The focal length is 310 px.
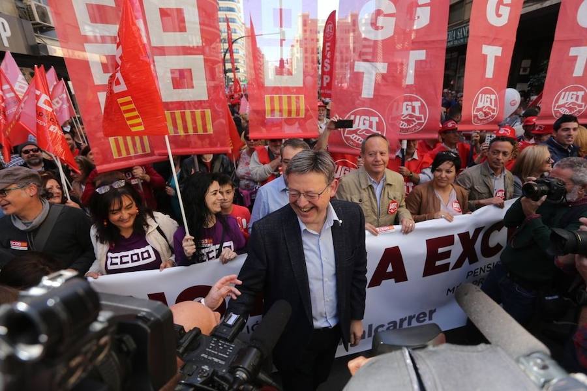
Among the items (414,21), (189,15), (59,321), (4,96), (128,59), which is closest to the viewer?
(59,321)

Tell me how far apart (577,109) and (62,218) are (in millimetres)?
6221

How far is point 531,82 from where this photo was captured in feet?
40.8

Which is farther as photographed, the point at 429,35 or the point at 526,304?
the point at 429,35

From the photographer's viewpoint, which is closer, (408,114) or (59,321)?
(59,321)

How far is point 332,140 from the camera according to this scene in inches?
146

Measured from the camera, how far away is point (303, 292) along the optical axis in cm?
178

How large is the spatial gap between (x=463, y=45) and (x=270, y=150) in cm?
1591

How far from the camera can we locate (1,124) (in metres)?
4.02

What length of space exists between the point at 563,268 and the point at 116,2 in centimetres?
393

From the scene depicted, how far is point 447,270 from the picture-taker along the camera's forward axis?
110 inches

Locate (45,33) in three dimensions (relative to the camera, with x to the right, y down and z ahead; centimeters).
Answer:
(-1145, -750, 1423)

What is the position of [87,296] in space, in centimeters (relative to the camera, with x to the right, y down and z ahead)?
(-34, 17, 51)

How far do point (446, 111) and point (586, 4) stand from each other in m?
8.10

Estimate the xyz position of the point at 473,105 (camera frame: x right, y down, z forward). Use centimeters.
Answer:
(221, -110, 376)

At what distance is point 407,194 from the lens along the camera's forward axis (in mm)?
3930

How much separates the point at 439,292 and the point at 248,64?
9.62ft

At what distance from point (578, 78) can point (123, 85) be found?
5.43m

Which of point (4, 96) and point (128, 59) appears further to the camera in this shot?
point (4, 96)

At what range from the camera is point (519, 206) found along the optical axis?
2439mm

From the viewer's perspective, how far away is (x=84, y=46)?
2.60 m

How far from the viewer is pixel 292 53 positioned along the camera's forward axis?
3230 millimetres

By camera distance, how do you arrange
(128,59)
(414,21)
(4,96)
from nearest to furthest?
(128,59)
(414,21)
(4,96)
